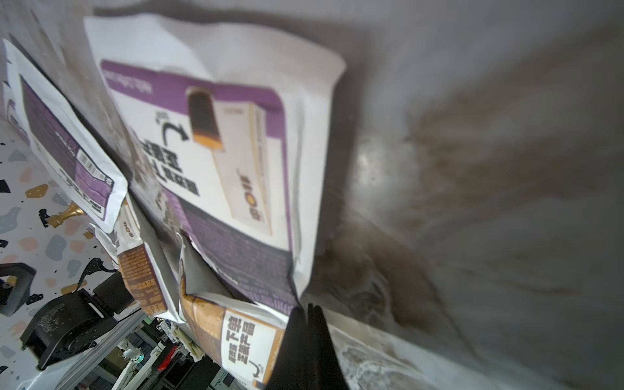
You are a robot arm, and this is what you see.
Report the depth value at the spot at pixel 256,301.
125 mm.
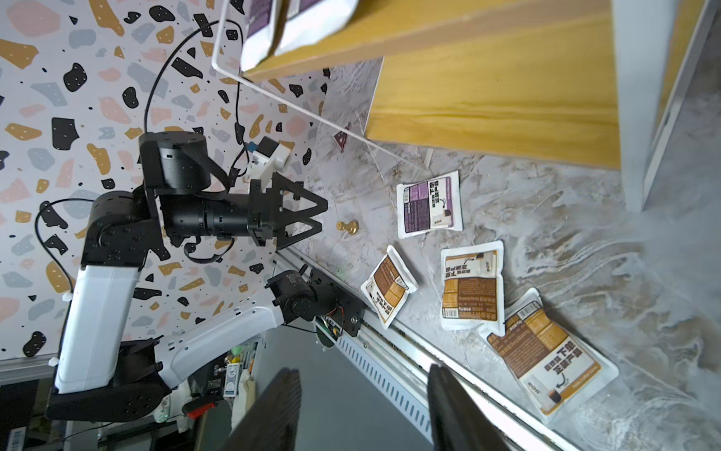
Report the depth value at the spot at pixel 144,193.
343 mm.
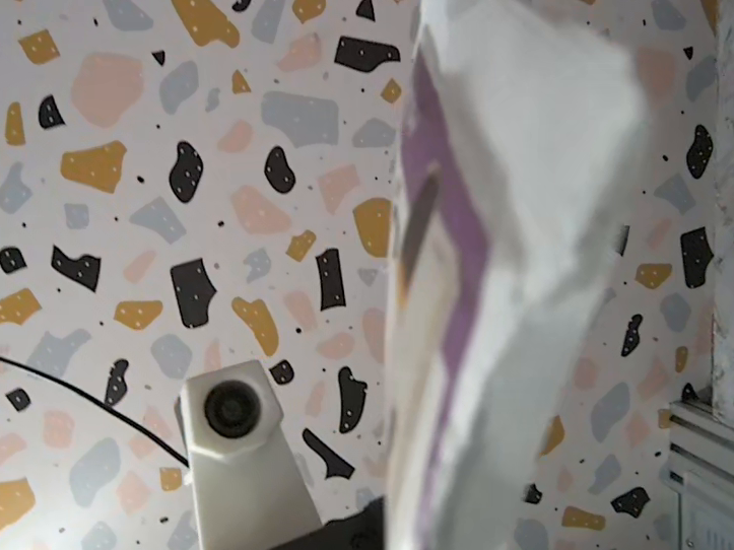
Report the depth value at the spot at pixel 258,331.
648 mm.
